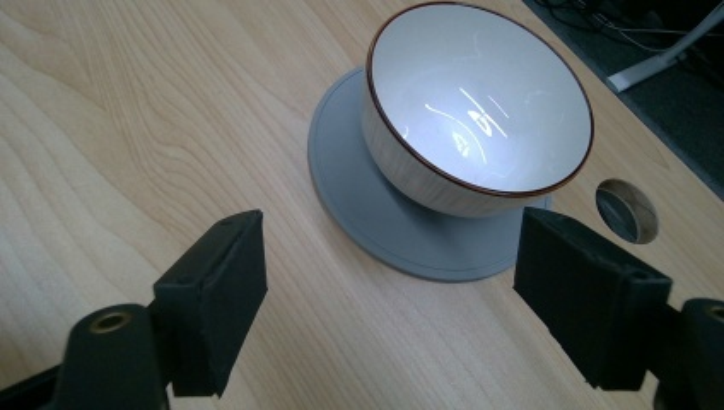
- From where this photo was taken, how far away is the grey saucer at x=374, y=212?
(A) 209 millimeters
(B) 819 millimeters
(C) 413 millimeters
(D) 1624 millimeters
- A
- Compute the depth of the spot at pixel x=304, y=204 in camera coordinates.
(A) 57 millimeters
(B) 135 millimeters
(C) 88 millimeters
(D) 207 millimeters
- D
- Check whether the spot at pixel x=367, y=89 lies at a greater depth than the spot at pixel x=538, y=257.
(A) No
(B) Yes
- B
